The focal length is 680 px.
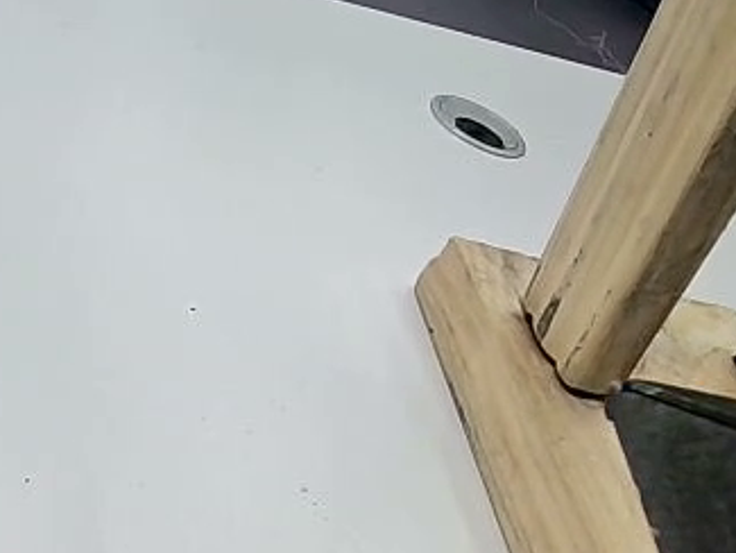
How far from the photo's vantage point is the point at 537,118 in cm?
45.2

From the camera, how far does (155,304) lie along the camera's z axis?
0.612 feet

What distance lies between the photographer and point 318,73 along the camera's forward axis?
0.36 m

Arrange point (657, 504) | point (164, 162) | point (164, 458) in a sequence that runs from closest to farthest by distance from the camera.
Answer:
point (657, 504)
point (164, 458)
point (164, 162)

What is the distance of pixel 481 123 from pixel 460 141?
38 mm

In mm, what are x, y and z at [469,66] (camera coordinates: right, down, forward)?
(63, -132, 471)

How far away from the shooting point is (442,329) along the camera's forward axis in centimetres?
22.6

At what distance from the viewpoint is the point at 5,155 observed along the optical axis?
0.21 metres

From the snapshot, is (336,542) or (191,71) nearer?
(336,542)

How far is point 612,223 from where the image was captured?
194 millimetres

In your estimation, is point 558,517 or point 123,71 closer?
point 558,517

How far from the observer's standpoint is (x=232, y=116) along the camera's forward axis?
0.942ft

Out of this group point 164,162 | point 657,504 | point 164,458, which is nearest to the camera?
point 657,504

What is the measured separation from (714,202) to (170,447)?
0.470 feet

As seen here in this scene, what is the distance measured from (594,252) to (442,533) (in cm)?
8.7

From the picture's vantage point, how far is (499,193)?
34.6cm

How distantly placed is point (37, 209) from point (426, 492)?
13.7cm

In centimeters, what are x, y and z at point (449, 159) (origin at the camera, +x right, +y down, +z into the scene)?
(3.9, -5.6, 35.0)

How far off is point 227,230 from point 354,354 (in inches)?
2.40

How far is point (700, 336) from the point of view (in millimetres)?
266

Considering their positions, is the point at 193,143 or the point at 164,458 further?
the point at 193,143

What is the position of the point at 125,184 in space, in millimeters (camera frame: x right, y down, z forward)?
(-79, -30, 222)

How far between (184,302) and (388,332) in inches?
2.69
